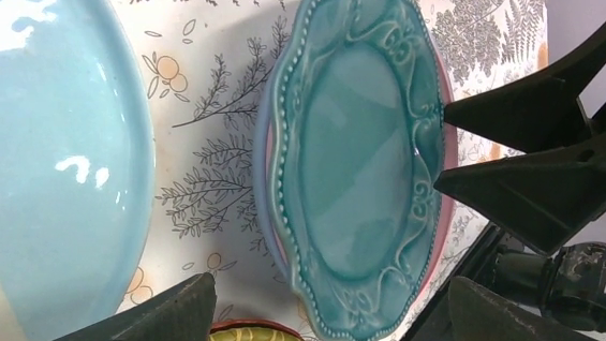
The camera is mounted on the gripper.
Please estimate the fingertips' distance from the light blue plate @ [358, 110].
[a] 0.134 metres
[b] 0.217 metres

[a] 0.134 metres

